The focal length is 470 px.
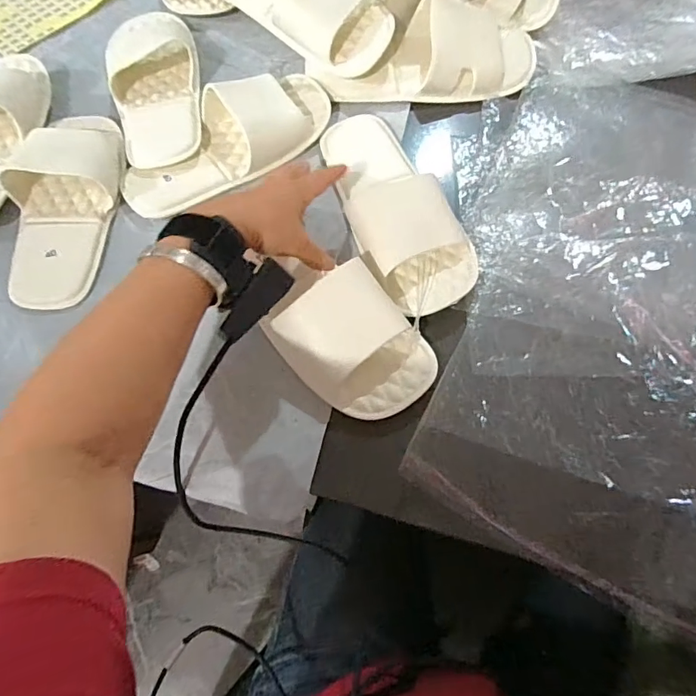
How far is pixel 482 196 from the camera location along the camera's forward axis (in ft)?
1.62

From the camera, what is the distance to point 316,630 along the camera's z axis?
48.1 cm

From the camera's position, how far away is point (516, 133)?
520 mm

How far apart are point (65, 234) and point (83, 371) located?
29.0 cm

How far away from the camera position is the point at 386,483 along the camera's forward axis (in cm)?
39.7

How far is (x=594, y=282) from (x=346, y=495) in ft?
0.99

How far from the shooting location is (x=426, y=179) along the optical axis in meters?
0.46

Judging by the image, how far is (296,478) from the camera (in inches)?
16.13

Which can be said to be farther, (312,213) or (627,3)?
(627,3)

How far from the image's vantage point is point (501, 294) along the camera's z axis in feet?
1.47

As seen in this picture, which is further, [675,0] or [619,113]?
[675,0]

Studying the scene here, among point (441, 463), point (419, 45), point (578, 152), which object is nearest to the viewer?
point (441, 463)

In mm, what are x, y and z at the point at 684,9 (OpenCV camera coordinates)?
(427, -429, 555)

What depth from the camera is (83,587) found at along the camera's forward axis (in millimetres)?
187

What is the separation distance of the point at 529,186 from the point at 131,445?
44.9 cm

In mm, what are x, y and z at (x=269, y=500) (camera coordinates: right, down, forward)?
(-67, 131, 408)

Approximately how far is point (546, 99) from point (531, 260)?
0.23 m

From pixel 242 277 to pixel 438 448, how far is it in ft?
0.70

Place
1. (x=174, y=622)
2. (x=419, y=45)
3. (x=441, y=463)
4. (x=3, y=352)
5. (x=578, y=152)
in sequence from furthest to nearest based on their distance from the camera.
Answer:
(x=174, y=622), (x=419, y=45), (x=578, y=152), (x=3, y=352), (x=441, y=463)

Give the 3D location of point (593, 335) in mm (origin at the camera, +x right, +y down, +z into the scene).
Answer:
(229, -12, 420)

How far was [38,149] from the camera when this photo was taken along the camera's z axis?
0.49 m

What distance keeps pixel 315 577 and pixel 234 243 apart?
0.37 metres

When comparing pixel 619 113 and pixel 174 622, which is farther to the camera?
pixel 174 622
